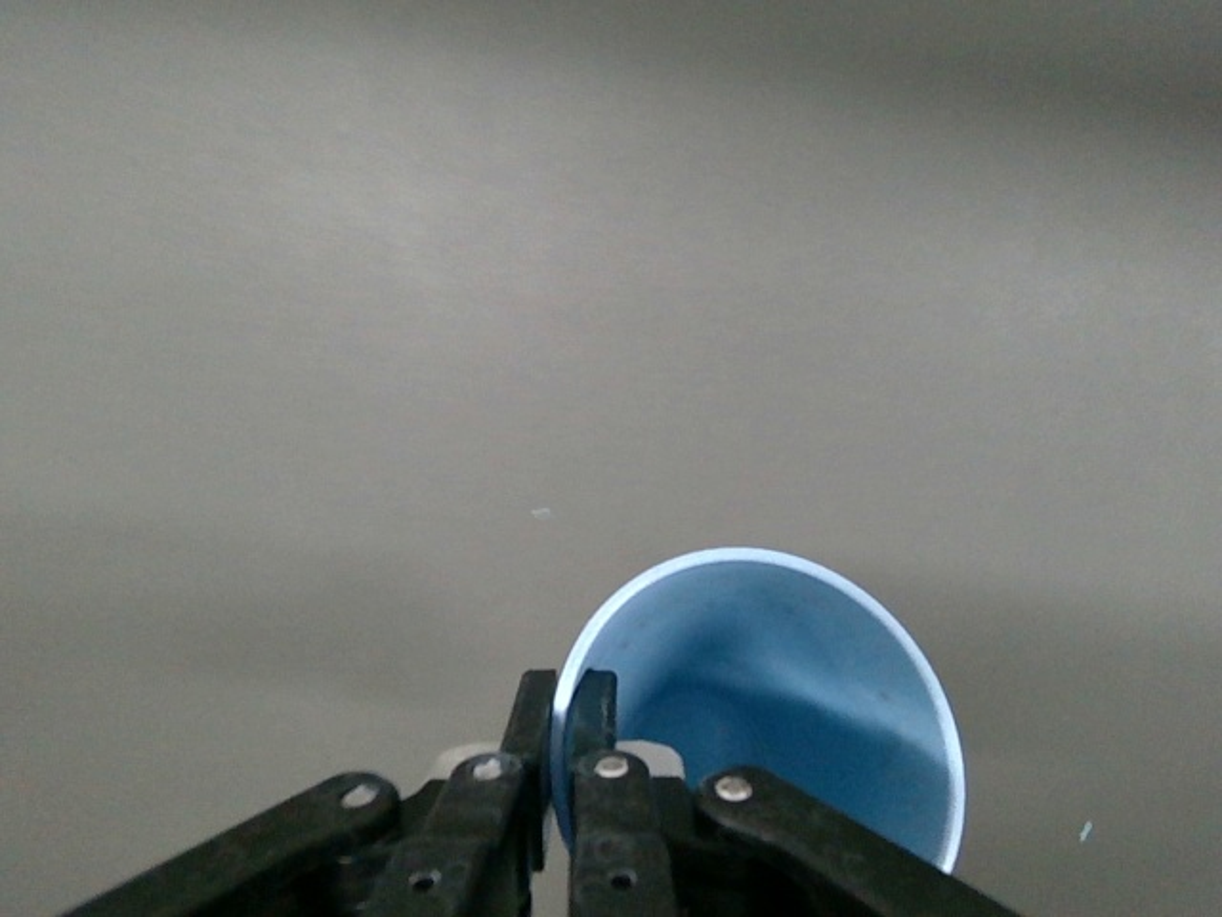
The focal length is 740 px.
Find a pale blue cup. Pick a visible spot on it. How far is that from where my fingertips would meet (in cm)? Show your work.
Where the fingertips would meet: at (570, 746), depth: about 16.4 cm
Pale blue cup: at (749, 654), depth: about 19.2 cm
Forward = object depth - fingertip depth = 19.2 - 16.4 = 2.8 cm
Right of the fingertips: about 4.5 cm
Down from the fingertips: about -1.3 cm
Total distance = sqrt(forward^2 + right^2 + down^2) = sqrt(2.8^2 + 4.5^2 + (-1.3)^2) = 5.5 cm
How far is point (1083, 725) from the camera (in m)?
0.476
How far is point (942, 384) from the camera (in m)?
0.454
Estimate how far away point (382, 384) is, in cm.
46.4
